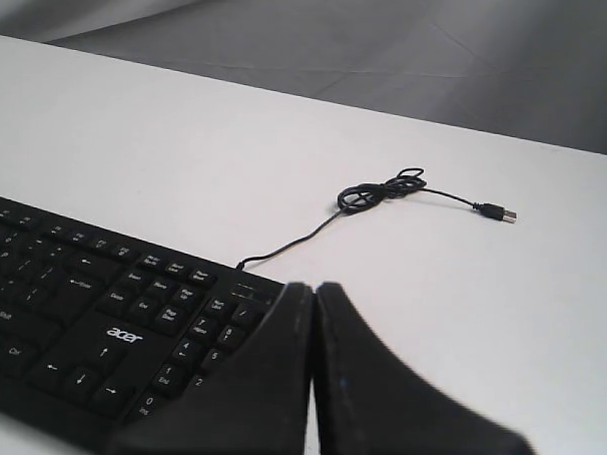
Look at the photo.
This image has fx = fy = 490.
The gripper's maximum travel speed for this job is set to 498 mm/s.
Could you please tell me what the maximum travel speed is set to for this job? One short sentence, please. The maximum travel speed is set to 498 mm/s.
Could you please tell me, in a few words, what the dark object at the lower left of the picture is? A black Acer keyboard
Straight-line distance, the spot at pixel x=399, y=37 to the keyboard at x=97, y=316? 34.3 inches.
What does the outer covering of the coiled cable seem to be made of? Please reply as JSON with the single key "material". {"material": "plastic or rubber"}
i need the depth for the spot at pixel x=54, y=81 25.2 inches.
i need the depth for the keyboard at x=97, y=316 12.3 inches.
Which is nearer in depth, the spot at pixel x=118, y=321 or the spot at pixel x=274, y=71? The spot at pixel x=118, y=321.
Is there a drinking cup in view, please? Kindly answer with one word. No
